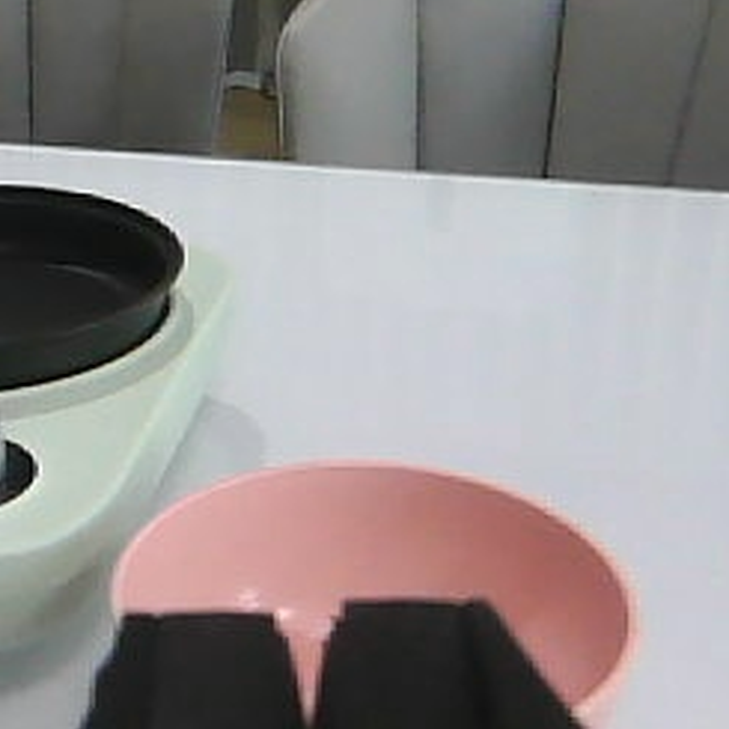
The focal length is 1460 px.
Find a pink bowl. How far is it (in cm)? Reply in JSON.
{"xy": [293, 543], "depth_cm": 42.4}
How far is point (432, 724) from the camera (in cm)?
9.9
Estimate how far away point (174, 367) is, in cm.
49.6
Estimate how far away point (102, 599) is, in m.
0.458
